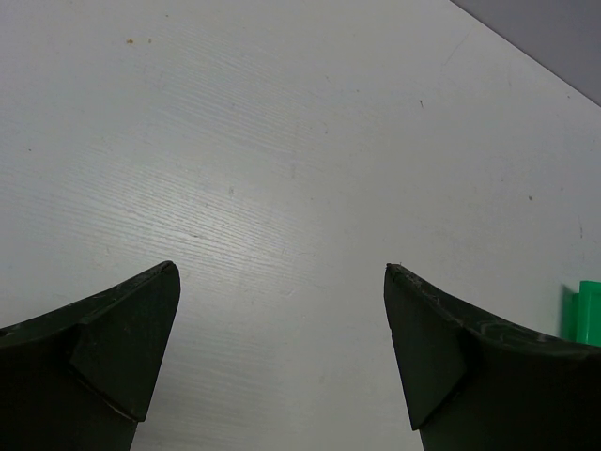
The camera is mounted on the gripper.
The camera is separated from the spot at pixel x=142, y=28 by 319 millimetres.
The camera's distance to the spot at pixel x=288, y=394 comes out to 323 millimetres.
The photo places the spot at pixel x=522, y=151 at a depth of 497 millimetres.
As the crow flies, the spot at pixel x=522, y=151 to the spot at pixel x=288, y=394 is 439 millimetres.
Relative to the camera, the spot at pixel x=344, y=294 sits at a depth of 359 millimetres.
The vector from the spot at pixel x=260, y=255 to the spot at pixel x=344, y=294 has a length of 92 millimetres.
